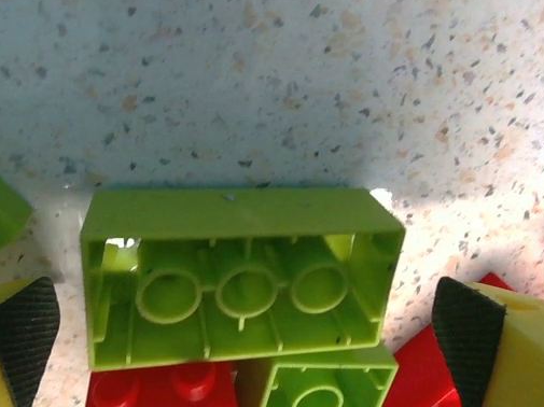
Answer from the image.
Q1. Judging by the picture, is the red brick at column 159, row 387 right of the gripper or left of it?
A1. left

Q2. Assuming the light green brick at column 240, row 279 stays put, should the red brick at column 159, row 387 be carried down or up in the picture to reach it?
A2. up

